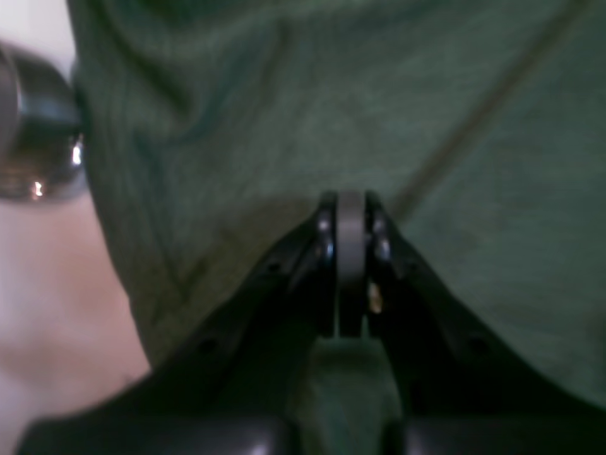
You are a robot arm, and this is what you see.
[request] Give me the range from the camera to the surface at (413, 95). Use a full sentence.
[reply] The surface at (413, 95) sits 137 millimetres from the camera.
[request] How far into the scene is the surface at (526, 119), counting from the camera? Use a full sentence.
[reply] The estimated depth of the surface at (526, 119) from the camera is 128 millimetres.
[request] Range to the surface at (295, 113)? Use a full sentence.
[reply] Looking through the camera, the surface at (295, 113) is about 147 millimetres away.
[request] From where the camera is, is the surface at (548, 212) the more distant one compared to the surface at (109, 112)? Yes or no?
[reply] no
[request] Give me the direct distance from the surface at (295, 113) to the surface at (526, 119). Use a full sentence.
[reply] The Euclidean distance from the surface at (295, 113) to the surface at (526, 119) measures 95 millimetres.
